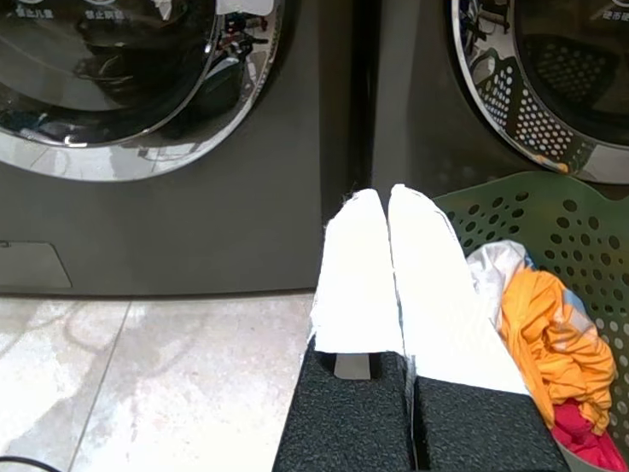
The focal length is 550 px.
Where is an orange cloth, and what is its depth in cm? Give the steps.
Location: (563, 357)
Opposite edges: (518, 270), (602, 433)
Apparent span = √((602 - 518)² + (433 - 270)²) = 183 px
Physical span ≈ 26.1 cm
Distance = focal length × physical span / apparent span = 550 × 26.1 / 183 = 78.4 cm
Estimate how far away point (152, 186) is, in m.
0.769
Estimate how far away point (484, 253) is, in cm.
73.6
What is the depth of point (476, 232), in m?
0.758
